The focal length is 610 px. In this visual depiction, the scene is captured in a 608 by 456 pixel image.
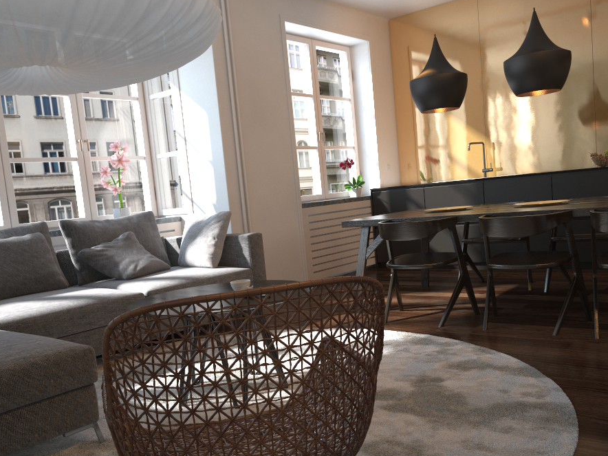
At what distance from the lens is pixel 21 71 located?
2.42 meters

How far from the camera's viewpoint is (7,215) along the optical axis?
15.0 feet

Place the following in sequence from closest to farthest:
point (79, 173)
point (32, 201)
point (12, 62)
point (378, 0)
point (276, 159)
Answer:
1. point (12, 62)
2. point (79, 173)
3. point (276, 159)
4. point (378, 0)
5. point (32, 201)

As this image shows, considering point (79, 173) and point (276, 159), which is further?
point (276, 159)

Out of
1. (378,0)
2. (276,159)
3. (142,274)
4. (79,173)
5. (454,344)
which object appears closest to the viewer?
(454,344)

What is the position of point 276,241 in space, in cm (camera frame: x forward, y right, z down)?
(551, -25, 13)

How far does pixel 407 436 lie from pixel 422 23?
570cm

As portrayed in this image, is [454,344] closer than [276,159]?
Yes

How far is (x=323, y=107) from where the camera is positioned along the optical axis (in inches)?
2080

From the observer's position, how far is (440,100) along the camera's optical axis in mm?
4354

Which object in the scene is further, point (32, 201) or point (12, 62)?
point (32, 201)

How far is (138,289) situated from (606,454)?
2764 mm

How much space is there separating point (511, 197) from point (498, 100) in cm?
125

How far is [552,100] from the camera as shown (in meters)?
6.13

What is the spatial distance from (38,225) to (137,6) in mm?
2661

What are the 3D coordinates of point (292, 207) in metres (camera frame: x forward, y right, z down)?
(5.71, -0.11, -0.19)

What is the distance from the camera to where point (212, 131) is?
510cm

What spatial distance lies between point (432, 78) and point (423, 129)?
8.99 feet

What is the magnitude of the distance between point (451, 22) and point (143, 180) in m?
27.9

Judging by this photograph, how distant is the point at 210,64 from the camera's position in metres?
5.03

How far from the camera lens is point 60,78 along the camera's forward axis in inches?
98.6

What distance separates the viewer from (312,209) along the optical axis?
5.93 m

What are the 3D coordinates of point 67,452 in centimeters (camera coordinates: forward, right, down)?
(226, -91, 86)
